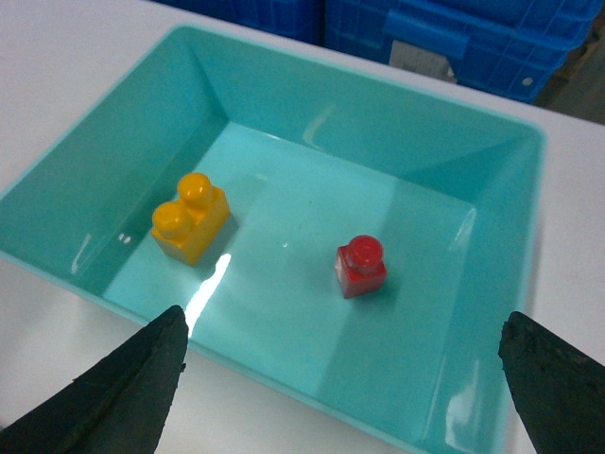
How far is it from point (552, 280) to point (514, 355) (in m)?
0.29

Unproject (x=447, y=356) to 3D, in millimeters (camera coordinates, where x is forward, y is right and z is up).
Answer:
(282, 106, -89)

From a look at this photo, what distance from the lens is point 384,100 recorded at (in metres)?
0.31

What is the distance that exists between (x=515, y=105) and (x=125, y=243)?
43.7cm

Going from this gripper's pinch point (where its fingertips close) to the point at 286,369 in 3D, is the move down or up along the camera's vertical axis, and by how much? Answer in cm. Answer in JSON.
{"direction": "down", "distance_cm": 7.7}

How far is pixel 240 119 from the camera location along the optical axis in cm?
39.3

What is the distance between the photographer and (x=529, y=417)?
0.280 ft

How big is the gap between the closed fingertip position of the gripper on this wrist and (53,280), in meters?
0.19

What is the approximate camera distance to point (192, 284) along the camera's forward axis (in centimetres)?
31.5

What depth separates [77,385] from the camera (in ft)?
0.23

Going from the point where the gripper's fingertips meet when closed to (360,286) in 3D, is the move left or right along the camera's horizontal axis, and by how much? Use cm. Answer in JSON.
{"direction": "right", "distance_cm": 3.3}

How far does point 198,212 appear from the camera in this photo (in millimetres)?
300

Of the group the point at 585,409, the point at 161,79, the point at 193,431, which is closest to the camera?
the point at 585,409

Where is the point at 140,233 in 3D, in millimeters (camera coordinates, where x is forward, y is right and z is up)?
(335, -146, 4)

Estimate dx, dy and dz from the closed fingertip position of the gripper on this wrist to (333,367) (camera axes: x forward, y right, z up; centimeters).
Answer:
(18.5, 1.2, -7.6)

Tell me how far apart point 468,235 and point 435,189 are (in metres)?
0.05

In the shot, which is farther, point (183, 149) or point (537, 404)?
point (183, 149)

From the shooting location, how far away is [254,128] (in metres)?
0.39

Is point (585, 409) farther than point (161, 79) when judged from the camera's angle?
No

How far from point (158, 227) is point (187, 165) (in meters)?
0.11

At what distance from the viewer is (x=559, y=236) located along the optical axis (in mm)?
346

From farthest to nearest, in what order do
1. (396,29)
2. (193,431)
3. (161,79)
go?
(396,29) > (161,79) > (193,431)

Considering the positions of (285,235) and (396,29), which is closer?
(285,235)

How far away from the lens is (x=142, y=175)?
33.9 cm

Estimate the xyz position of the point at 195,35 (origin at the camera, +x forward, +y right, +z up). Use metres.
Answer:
(0.328, -0.096, 0.175)

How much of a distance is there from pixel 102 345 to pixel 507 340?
29.2cm

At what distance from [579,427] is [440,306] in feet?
0.81
